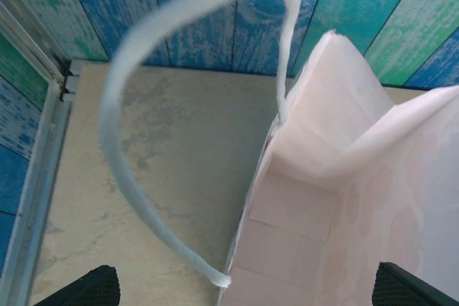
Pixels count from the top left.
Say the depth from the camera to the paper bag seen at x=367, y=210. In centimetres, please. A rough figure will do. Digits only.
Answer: 29
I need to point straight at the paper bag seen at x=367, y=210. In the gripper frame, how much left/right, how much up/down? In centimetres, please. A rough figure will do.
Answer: 12 right, 9 down
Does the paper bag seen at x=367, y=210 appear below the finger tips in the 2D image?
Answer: no
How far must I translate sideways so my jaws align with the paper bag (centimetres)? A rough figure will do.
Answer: 12 right
